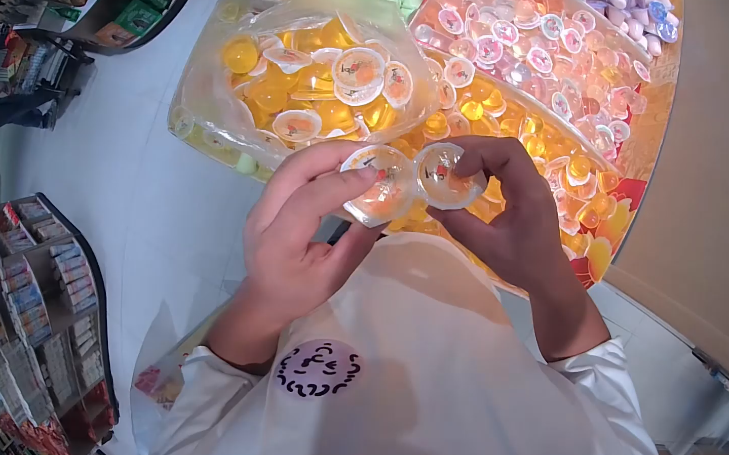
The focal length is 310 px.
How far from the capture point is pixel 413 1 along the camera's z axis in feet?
1.525

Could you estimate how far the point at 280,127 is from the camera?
0.974ft

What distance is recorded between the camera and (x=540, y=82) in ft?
1.330

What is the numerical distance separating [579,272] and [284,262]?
471 mm

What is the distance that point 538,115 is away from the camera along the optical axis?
443 mm

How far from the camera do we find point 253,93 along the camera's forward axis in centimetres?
28.7

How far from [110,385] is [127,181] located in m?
2.092

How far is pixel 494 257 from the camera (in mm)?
208

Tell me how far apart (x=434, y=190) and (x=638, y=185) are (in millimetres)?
421

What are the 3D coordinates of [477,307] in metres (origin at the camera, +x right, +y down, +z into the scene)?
(0.120, 0.084, 0.308)

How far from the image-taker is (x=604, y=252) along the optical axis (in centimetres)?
38.7

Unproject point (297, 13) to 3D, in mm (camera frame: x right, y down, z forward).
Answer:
(-74, -229, 270)

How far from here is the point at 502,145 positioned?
0.588 feet

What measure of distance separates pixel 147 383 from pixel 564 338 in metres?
1.092

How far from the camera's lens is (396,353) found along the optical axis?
0.816 ft

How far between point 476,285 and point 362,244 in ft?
0.637

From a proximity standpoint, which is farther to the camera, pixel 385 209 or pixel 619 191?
pixel 619 191

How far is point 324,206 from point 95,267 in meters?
2.493

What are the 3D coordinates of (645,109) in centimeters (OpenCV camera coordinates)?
(51.4, -23.4, 37.0)
